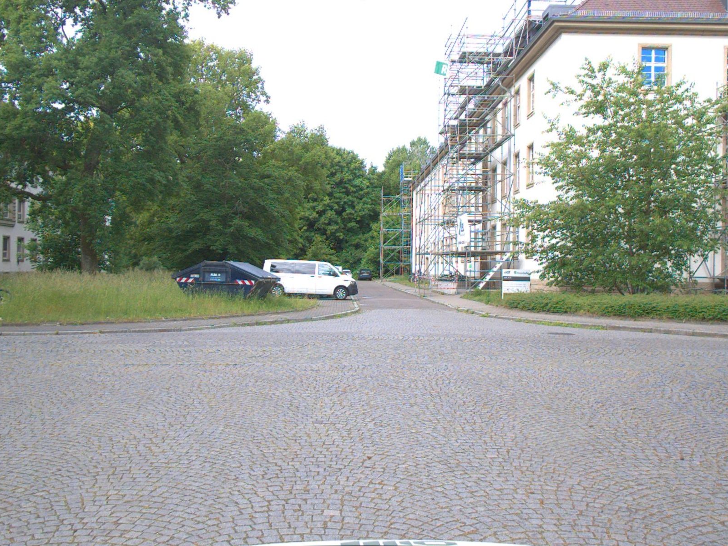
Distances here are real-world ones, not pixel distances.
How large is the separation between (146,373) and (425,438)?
5.28 m

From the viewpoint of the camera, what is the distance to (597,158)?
27.2m

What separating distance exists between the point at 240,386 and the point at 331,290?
29.5 metres

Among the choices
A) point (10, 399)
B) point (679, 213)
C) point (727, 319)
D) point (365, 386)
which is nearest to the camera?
point (10, 399)

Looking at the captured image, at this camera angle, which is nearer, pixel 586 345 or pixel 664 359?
pixel 664 359

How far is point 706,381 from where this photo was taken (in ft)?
34.3

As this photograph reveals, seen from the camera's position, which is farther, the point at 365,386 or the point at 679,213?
the point at 679,213

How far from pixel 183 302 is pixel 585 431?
1825 cm

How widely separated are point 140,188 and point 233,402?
33136 mm

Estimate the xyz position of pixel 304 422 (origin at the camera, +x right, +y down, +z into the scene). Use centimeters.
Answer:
(-60, 142, 732)

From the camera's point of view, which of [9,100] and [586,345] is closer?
[586,345]

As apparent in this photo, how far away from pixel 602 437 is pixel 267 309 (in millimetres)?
18997

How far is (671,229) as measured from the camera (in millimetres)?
26587

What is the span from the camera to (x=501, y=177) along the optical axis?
4483cm

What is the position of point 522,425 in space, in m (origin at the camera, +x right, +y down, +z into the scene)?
(1.56, 1.43, 7.25)

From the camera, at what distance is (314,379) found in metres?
10.1

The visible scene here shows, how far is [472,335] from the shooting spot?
657 inches

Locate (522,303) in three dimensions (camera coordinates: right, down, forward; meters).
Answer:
(6.04, 1.10, 28.17)

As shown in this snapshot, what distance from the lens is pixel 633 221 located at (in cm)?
2739

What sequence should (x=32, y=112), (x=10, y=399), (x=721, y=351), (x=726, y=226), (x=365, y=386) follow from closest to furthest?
(x=10, y=399), (x=365, y=386), (x=721, y=351), (x=726, y=226), (x=32, y=112)

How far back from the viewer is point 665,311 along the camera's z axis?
22.9 metres

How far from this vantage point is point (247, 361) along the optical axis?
11918 mm

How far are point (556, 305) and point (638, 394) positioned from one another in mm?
17162
